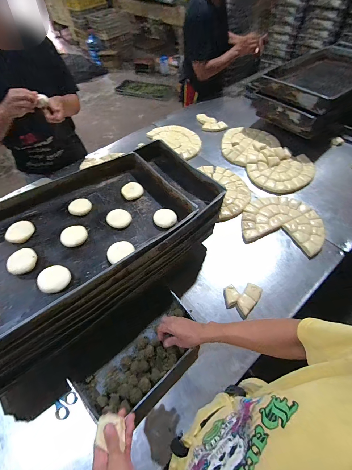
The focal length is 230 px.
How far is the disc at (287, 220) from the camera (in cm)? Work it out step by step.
Endpoints: (242, 214), (325, 233)
Physical size ≈ 34.8 cm
Size in the image = √((325 − 242)² + (233 − 214)²) = 85 px
Depth = focal length × physical size ÷ size in the image = 230 × 34.8 ÷ 85 = 94.2 cm
